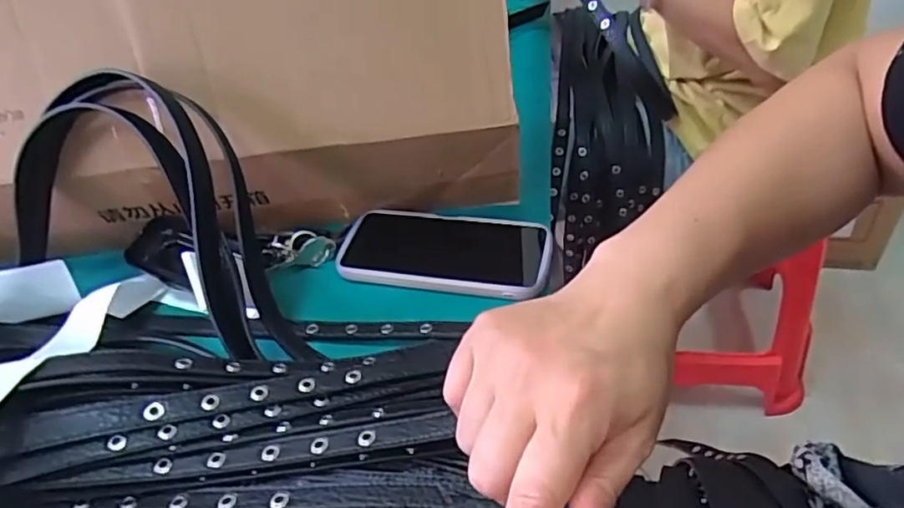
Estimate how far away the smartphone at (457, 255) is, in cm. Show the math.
Opposite edges: (343, 241), (551, 265)
Actual size parallel to the image plane: about 17.4 cm
Apparent size = sqrt((551 - 343)^2 + (265 - 241)^2) = 209 px
Focal length: about 620 px
Depth = focal length * actual size / apparent size = 620 * 17.4 / 209 = 51.6 cm
